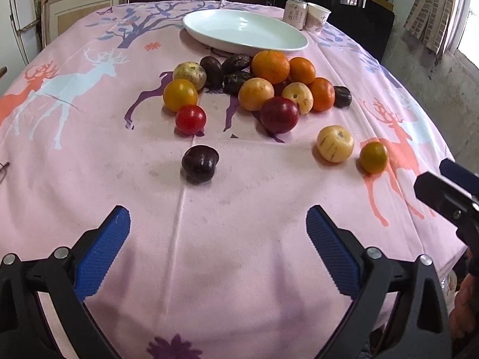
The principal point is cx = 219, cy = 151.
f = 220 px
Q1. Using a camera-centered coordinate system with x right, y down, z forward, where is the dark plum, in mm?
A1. (-14, 12, 172)

